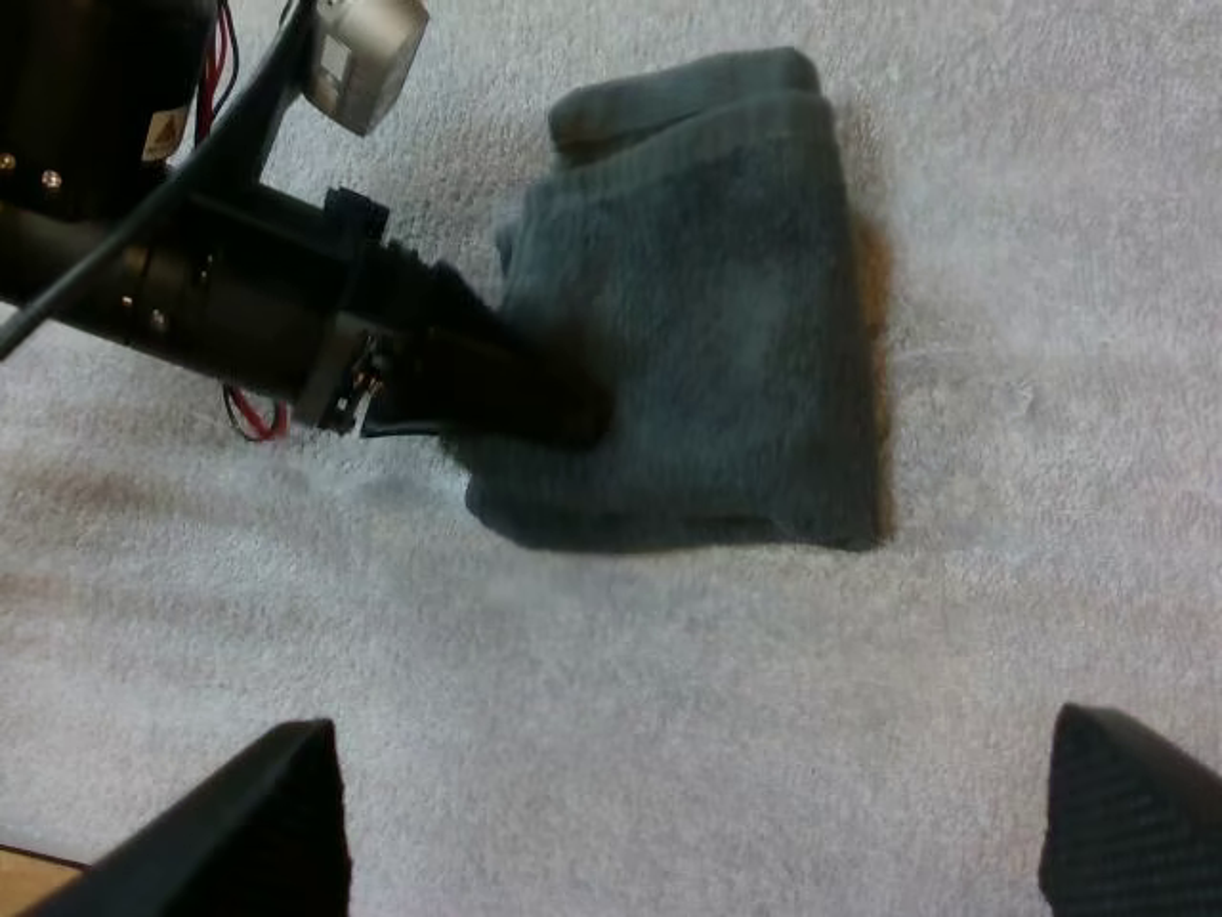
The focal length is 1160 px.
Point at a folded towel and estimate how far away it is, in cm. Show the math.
Location: (726, 289)
Edge pixels: (667, 69), (667, 547)
Span in pixels = 547 − 69 = 478 px
True span ≈ 15.0 cm
Distance = focal length × true span / span in pixels = 1160 × 15.0 / 478 = 36.4 cm
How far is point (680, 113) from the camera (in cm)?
36.2
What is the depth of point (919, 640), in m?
0.32
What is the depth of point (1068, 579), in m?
0.30
